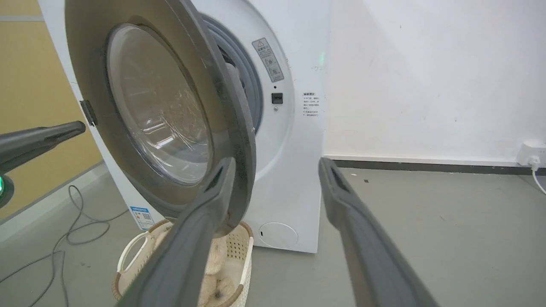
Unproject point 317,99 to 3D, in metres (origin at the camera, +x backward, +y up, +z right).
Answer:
(-0.385, 0.098, 0.082)

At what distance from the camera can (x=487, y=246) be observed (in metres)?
0.60

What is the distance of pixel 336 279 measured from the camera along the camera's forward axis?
0.56 m

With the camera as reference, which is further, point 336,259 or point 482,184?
point 482,184

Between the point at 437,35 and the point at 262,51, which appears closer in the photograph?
the point at 262,51

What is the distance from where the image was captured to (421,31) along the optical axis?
705 mm

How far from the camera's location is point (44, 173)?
2.751 ft

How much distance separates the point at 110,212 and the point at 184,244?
1.04 m

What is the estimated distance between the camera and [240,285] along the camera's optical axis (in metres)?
0.41

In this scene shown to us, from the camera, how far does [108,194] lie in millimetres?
955

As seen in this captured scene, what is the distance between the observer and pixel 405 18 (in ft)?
2.28

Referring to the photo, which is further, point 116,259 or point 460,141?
point 460,141

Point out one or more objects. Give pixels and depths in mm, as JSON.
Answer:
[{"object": "grey gasket", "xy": [251, 85], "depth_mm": 412}]

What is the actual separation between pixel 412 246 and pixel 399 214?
134mm

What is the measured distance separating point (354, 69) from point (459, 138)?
53.8cm

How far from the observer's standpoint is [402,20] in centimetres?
70.0

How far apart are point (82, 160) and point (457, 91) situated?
5.493 feet

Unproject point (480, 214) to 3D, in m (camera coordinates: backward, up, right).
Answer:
(-0.710, -0.220, 0.742)
